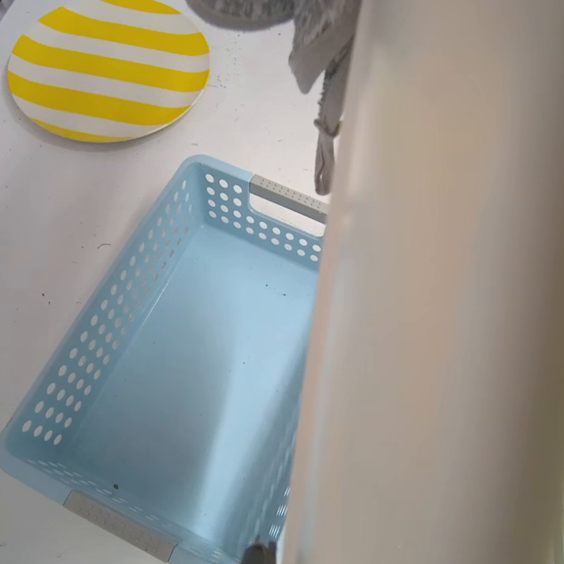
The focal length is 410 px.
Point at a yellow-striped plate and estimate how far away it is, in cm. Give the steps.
Pixel: (111, 63)
Opposite edges: (8, 69), (208, 69)
Apparent size = 208 - 8 = 200 px
Actual size ≈ 26.1 cm
Distance = focal length * actual size / apparent size = 410 * 26.1 / 200 = 53.5 cm
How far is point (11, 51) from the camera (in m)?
0.55
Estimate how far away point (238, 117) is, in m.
0.51
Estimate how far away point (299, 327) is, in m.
0.41
